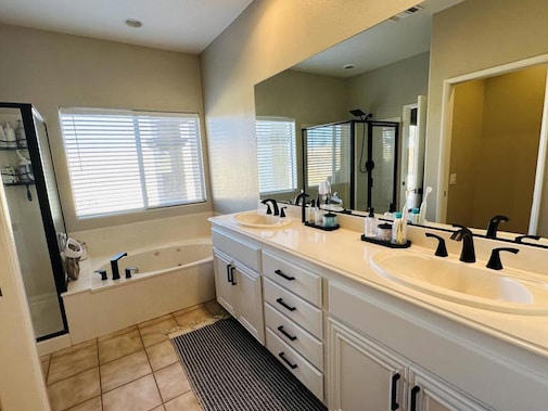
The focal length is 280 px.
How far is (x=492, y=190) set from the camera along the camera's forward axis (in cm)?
124

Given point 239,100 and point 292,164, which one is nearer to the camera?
point 292,164

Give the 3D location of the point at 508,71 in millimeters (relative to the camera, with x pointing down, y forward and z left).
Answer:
(-529, 1129, -920)

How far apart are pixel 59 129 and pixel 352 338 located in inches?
128

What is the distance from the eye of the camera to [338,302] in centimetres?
124

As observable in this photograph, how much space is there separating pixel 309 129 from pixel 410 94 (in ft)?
2.56

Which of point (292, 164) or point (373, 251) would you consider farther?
point (292, 164)

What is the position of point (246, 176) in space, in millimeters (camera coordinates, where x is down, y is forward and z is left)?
(-298, 2838, 281)

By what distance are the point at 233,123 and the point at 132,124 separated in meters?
1.21

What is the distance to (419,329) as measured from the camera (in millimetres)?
937

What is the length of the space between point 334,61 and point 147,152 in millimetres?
2425

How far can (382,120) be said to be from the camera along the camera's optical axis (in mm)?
1633

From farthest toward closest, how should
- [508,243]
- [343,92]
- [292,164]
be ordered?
[292,164], [343,92], [508,243]

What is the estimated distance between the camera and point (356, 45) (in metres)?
1.64

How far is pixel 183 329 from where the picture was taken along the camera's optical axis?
7.72ft

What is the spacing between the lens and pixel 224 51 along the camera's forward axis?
2.87 meters

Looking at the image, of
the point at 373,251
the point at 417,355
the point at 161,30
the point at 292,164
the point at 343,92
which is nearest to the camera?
the point at 417,355

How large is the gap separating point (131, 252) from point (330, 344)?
264cm

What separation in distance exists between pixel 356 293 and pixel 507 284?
1.75 feet

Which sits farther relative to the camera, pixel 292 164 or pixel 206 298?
pixel 206 298

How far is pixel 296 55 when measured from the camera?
202cm

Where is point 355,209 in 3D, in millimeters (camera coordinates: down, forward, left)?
(30, 1867, -538)

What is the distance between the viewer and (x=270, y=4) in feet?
7.08
